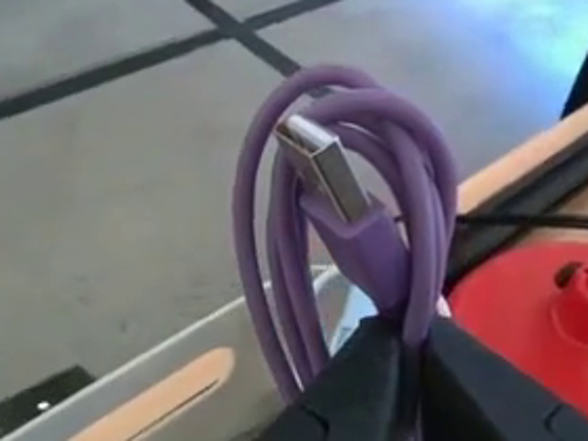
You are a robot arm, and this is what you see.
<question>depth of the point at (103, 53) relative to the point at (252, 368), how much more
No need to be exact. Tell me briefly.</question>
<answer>Something like 1.8 m.</answer>
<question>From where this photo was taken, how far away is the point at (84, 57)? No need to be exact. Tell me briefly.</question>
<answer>Roughly 2.0 m from the viewpoint.</answer>
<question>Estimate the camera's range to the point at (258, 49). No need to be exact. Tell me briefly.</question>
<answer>2.1 m, roughly.</answer>
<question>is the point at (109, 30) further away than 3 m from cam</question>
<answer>No.</answer>
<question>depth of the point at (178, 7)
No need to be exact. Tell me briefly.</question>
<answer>Somewhere near 2.3 m.</answer>
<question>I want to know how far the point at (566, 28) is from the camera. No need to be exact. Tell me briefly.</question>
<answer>Maybe 2.4 m.</answer>
